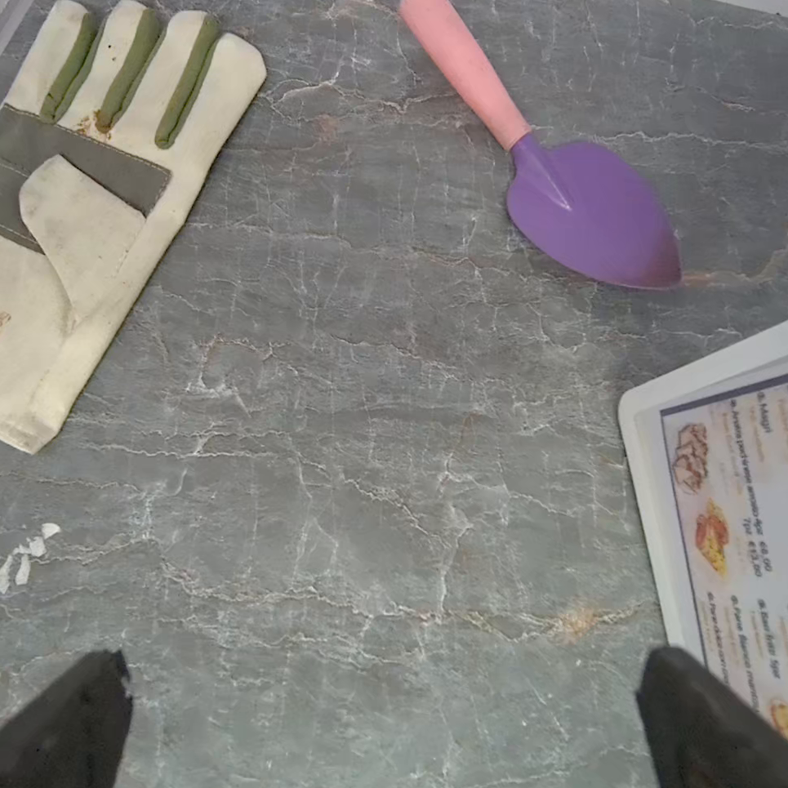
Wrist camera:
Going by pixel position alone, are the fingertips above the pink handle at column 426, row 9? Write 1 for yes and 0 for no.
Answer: 0.
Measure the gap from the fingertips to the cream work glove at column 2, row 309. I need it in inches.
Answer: About 11.9 inches.
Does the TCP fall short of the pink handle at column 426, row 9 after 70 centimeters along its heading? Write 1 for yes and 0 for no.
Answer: 0
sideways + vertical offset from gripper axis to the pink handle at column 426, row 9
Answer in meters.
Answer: 0.031 meters right and 0.118 meters up.
